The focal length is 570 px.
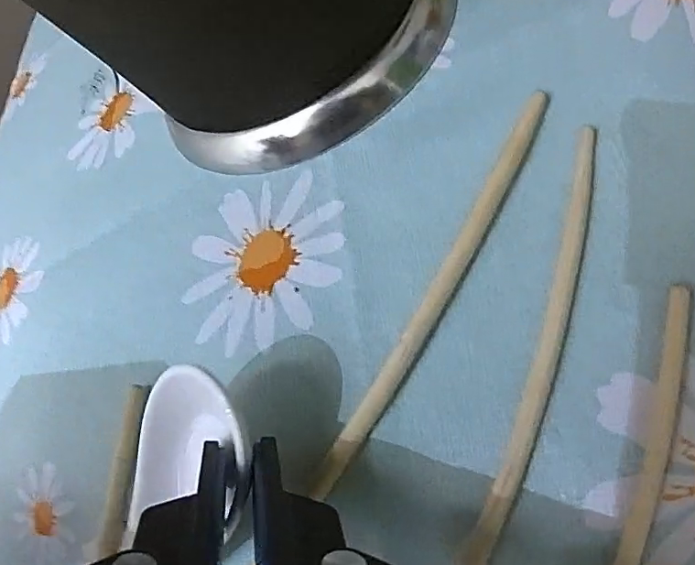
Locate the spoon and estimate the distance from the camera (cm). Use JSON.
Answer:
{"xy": [185, 444], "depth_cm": 12.5}

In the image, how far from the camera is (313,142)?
0.534 feet

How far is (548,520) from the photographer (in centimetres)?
10.0

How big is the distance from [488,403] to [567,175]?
5.6 centimetres

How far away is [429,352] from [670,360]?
5.4 cm

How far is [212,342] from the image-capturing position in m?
0.15

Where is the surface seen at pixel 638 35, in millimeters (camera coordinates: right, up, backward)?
(82, 67, -128)

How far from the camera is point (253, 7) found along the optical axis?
12.9cm

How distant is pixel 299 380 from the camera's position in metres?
0.14

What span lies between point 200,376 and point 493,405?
2.50 inches

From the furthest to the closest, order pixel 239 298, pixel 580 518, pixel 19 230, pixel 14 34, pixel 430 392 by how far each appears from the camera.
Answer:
pixel 14 34
pixel 19 230
pixel 239 298
pixel 430 392
pixel 580 518

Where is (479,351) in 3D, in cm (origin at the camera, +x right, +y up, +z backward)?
(2.9, -1.4, -12.0)

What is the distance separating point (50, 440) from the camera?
0.566 ft

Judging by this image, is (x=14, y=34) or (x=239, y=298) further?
(x=14, y=34)

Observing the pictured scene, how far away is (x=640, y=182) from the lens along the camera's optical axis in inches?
4.57

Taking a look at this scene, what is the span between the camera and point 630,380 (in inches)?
4.05

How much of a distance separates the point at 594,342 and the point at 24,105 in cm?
34.2

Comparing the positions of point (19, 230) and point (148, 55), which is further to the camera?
point (19, 230)
